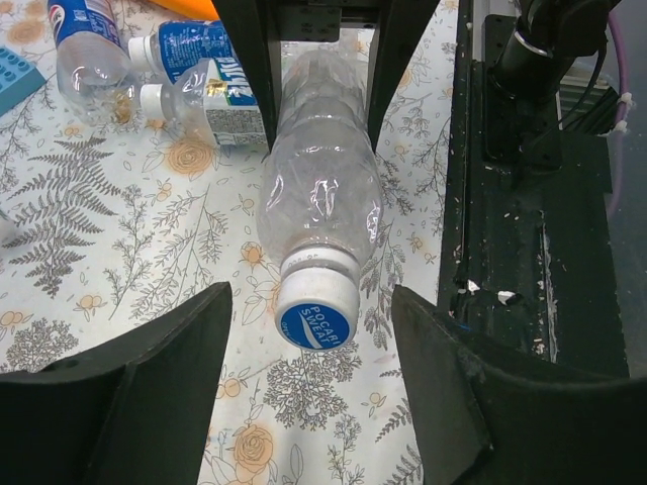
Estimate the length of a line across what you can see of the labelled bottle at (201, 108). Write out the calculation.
True size ≈ 6.5 cm
Endpoints: (199, 62), (204, 141)
Apparent size = √((204 − 199)² + (141 − 62)²) = 79 px
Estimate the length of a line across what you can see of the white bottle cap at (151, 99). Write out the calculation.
True size ≈ 2.8 cm
Endpoints: (150, 84), (154, 118)
Apparent size = √((154 − 150)² + (118 − 84)²) = 34 px
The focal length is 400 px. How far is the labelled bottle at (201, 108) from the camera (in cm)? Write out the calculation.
Distance from the camera = focal length × true size / apparent size = 400 × 6.5 / 79 = 32.9 cm
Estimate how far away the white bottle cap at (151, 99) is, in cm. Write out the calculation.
Distance from the camera = focal length × true size / apparent size = 400 × 2.8 / 34 = 32.9 cm
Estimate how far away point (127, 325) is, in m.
0.301
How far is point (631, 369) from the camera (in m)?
0.289
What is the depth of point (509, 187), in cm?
35.7
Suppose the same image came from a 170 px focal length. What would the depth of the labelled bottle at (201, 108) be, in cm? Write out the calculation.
Distance from the camera = focal length × true size / apparent size = 170 × 6.5 / 79 = 14.0 cm
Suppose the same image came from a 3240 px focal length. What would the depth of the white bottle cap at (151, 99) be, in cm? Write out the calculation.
Distance from the camera = focal length × true size / apparent size = 3240 × 2.8 / 34 = 266.8 cm
